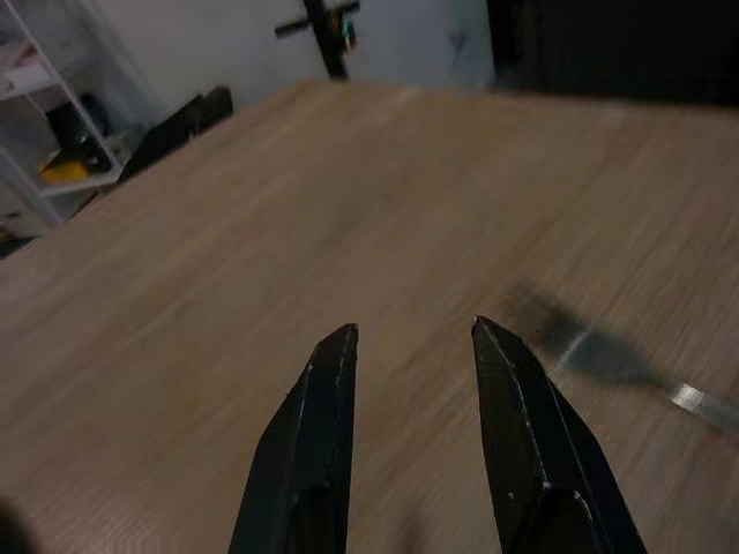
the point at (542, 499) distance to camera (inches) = 2.6
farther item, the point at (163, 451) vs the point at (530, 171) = point at (530, 171)
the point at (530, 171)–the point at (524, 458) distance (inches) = 9.7
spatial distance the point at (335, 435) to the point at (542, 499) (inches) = 1.2
